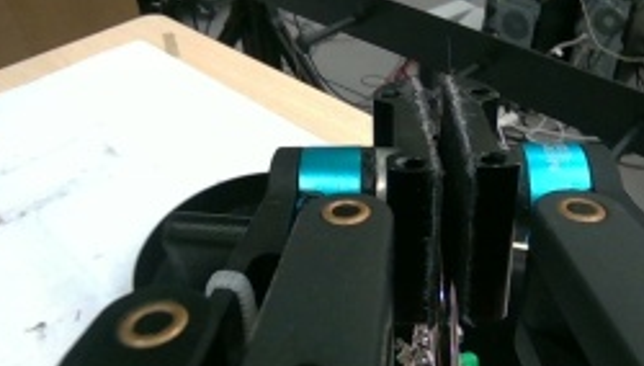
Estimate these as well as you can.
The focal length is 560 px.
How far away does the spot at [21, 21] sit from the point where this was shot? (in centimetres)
It's about 179.1 centimetres away.
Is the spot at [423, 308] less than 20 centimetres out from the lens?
Yes
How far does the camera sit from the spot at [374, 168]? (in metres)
The camera is 0.092 metres from the spot at [374, 168].
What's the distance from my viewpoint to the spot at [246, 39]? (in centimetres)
Maybe 153.8 centimetres.
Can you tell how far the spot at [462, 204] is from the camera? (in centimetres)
Close to 8.8 centimetres.
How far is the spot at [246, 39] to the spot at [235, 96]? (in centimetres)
Best guess: 103.6 centimetres.
